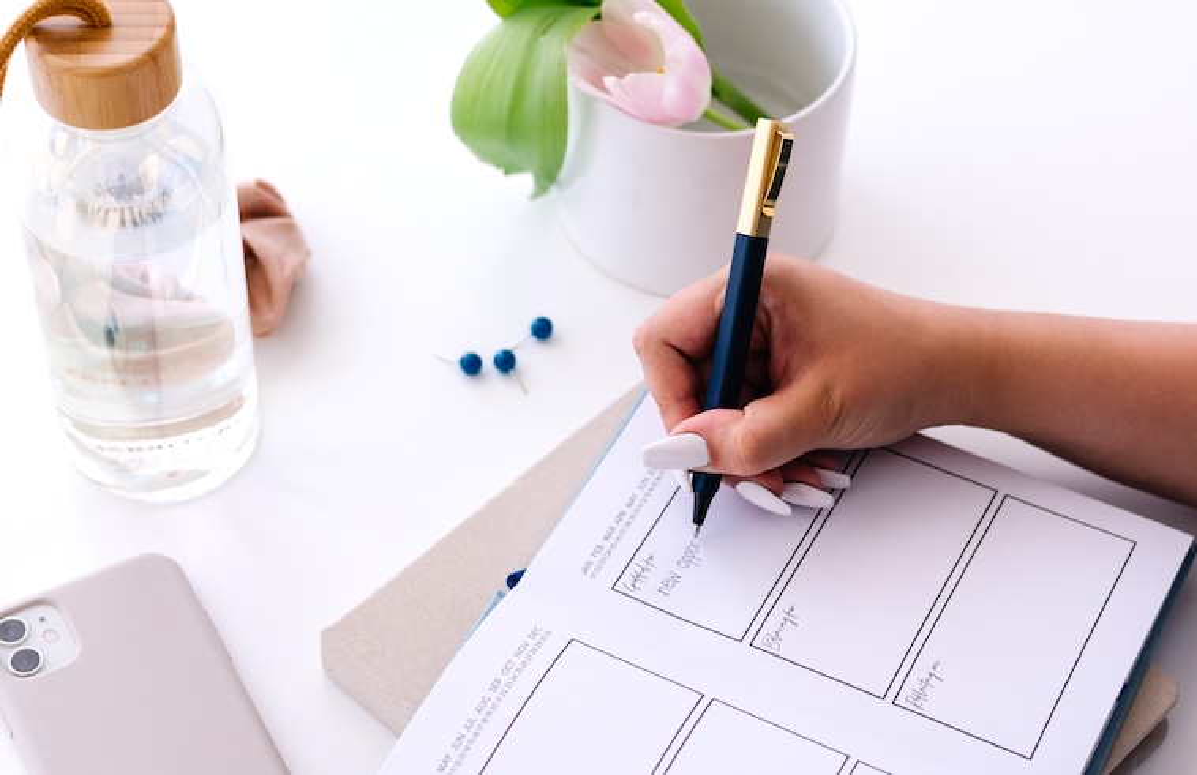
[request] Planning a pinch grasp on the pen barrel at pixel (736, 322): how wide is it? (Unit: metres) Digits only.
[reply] 0.011
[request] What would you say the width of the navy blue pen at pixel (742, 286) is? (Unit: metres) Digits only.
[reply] 0.009
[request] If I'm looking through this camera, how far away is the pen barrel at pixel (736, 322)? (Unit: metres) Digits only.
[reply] 0.735
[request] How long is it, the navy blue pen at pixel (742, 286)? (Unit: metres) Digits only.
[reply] 0.132
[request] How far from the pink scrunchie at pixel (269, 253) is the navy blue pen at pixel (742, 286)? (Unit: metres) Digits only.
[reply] 0.199
